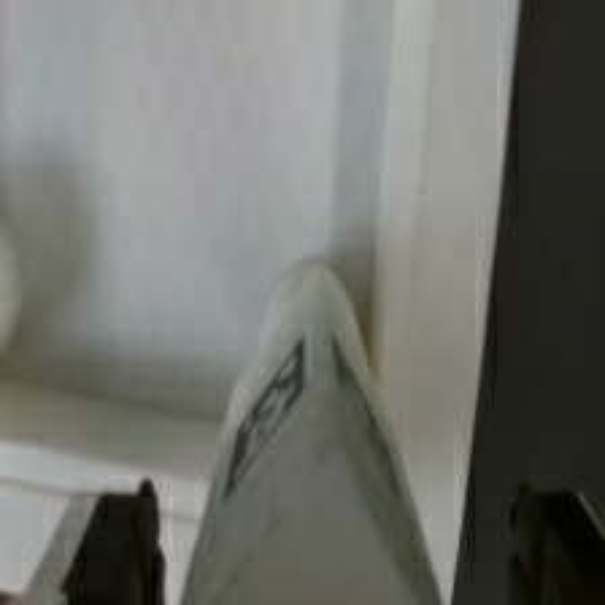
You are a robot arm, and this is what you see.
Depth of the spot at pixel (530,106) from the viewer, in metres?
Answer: Looks like 0.138 m.
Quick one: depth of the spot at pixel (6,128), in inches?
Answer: Roughly 5.5 in from the viewpoint.
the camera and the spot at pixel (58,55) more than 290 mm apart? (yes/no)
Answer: no
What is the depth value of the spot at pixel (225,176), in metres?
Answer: 0.141 m, roughly.
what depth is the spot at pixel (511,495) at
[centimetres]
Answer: It's about 15.5 cm away.
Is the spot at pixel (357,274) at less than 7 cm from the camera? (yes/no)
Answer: no
